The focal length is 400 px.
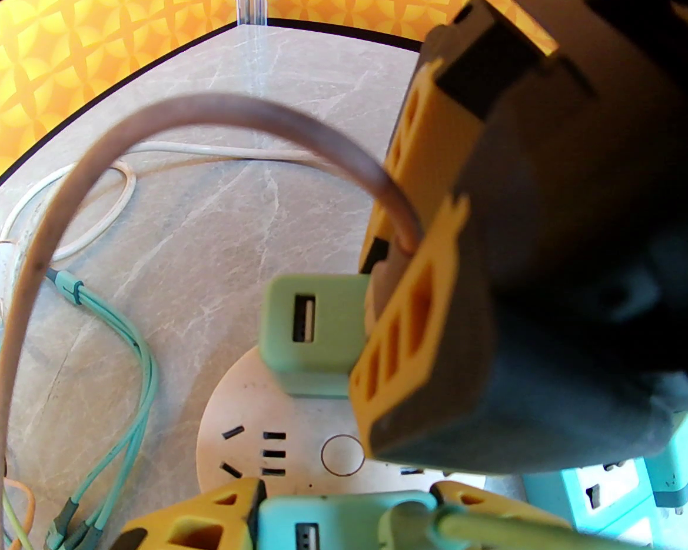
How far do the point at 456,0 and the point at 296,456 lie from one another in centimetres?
54.8

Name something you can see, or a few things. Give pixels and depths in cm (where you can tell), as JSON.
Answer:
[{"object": "green charger", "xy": [313, 335], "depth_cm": 9.3}, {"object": "socket", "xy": [238, 405], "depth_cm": 12.7}, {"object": "teal charger", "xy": [308, 540], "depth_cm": 6.7}, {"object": "green cable", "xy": [549, 540]}]

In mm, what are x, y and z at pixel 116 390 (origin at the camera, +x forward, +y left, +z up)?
(155, 106, -53)

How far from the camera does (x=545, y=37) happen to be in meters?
0.394

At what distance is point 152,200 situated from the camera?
0.762 feet

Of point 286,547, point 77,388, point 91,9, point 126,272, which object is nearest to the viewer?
point 286,547

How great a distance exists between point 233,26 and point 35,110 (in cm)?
35.7

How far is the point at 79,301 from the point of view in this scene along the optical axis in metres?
0.177

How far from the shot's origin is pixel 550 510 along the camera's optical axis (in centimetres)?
12.0

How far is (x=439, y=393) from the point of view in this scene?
3.6 centimetres

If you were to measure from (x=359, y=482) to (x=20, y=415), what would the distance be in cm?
17.4

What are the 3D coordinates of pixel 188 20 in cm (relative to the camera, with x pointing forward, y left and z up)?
(42.6, 21.4, 36.0)

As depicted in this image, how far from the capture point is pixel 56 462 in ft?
0.421

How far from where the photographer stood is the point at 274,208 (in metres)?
0.231

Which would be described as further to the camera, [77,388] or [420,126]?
[77,388]

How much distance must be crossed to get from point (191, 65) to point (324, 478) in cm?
43.8

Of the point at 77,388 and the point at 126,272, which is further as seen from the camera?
the point at 126,272

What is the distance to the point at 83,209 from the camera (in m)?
0.227
